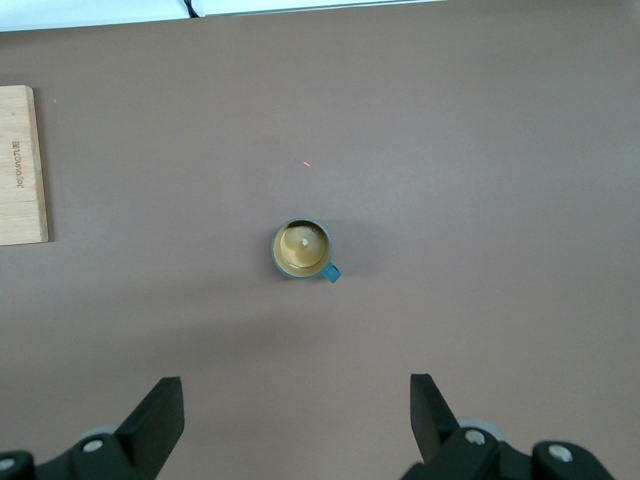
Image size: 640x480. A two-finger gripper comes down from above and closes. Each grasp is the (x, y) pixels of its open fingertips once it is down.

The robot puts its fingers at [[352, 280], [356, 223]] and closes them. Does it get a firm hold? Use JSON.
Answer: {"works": false, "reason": "misses"}

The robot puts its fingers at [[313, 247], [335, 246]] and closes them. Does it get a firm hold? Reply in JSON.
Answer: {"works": true}

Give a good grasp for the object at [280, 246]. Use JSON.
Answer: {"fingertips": [[303, 251], [345, 276]]}

